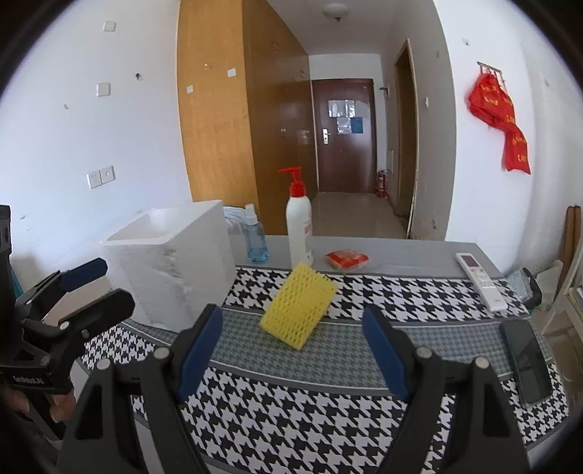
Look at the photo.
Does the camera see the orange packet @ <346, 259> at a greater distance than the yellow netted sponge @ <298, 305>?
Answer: Yes.
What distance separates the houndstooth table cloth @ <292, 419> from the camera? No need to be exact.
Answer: 19 centimeters.
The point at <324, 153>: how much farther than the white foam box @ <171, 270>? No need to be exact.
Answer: 332 centimeters.
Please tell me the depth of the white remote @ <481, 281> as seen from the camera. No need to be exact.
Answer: 31 centimeters.
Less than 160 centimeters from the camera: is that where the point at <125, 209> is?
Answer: Yes.
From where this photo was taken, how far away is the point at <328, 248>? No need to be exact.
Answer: 52 centimeters.
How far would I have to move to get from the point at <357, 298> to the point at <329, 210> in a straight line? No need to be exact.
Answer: 273 centimeters.
